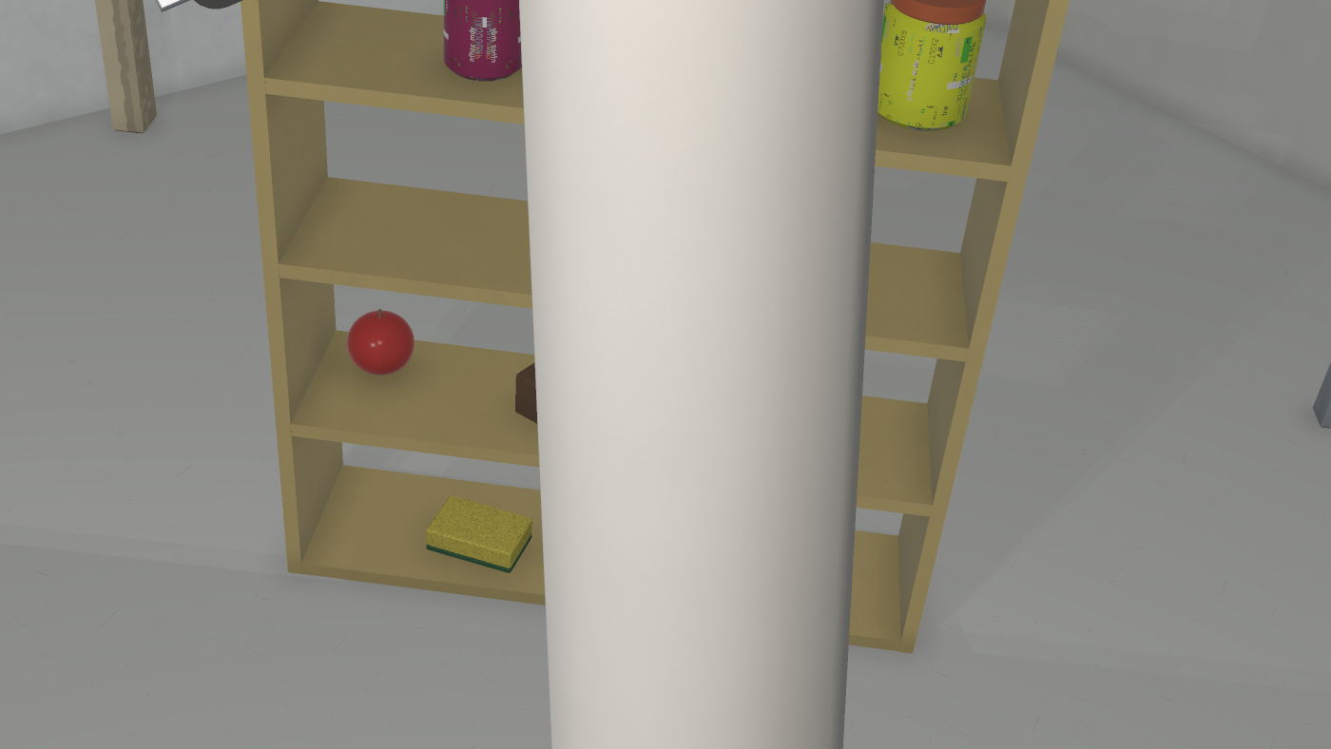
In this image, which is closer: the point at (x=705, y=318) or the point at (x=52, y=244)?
The point at (x=705, y=318) is closer.
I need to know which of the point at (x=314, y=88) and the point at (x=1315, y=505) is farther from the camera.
The point at (x=1315, y=505), I'd say.
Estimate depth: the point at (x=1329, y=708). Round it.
It's about 1.7 m away.
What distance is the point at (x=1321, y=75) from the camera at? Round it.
Its depth is about 2.6 m.
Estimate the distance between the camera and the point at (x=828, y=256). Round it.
Somewhere near 0.3 m.
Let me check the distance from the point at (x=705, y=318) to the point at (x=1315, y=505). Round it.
Around 1.9 m, point to point.
